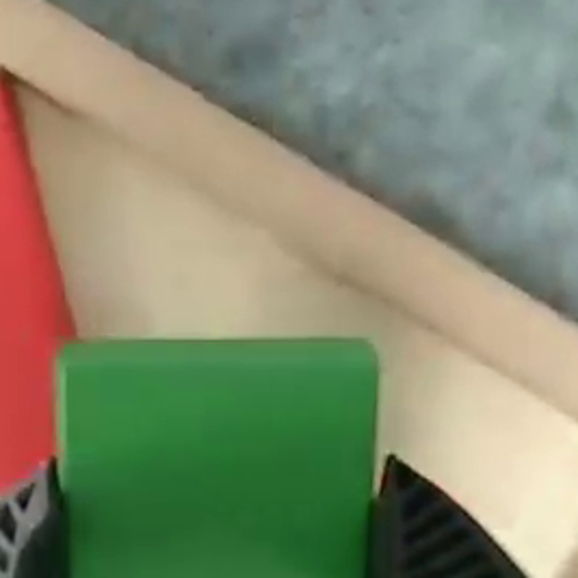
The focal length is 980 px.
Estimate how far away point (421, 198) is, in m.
0.13
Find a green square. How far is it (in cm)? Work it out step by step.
Pixel: (215, 460)
Opposite edges: (66, 491), (371, 491)
Span in pixels = 371 − 66 = 305 px
Actual span ≈ 3.7 cm
Distance = focal length × actual span ÷ span in pixels = 980 × 3.7 ÷ 305 = 11.9 cm
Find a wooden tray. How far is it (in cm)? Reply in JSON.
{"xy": [191, 228], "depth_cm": 13.4}
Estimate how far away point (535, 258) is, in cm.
13.3
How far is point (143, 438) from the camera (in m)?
0.12
